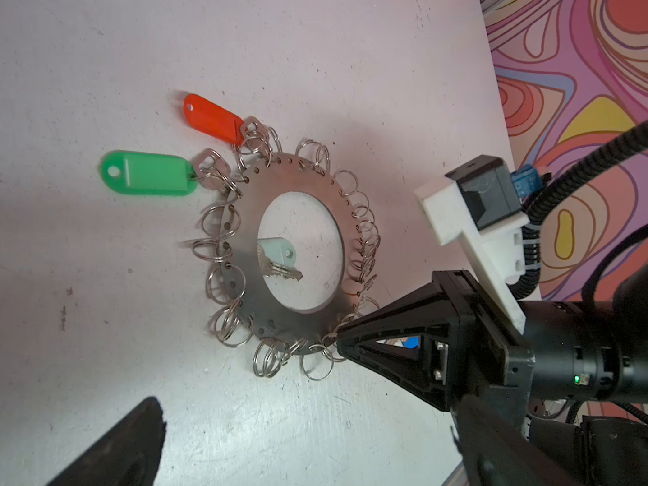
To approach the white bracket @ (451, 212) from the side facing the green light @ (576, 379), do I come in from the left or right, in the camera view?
right

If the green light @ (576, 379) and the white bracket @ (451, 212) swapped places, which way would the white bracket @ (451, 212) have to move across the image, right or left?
right

